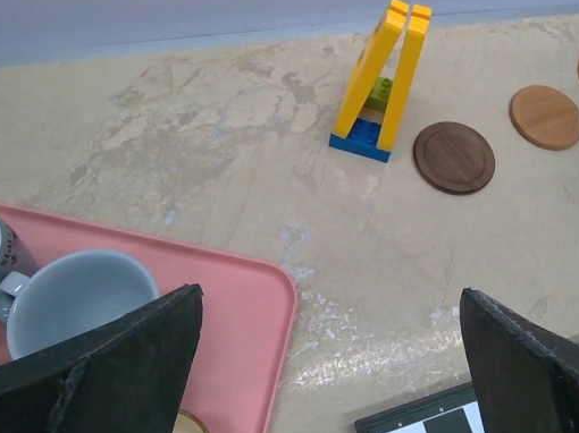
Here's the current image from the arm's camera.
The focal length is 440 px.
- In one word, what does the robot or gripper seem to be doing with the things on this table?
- Tidying
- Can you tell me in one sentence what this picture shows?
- Two dark gripper fingers reach over a pale, marbled surface holding a pink tray with cups, two round wooden discs, and a stand-like structure made of yellow, blue and green toy bricks.
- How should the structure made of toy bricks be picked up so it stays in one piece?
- Gently, supporting its blue base.
- Would you say the pink tray located at (251, 325) is left or right of the gripper? Return JSON.
- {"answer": "left"}
- how much left or right till im lined up with the cups located at (81, 296)
(Unit: inches) Return JSON. Use signs: + is left.
- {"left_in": 7.1}
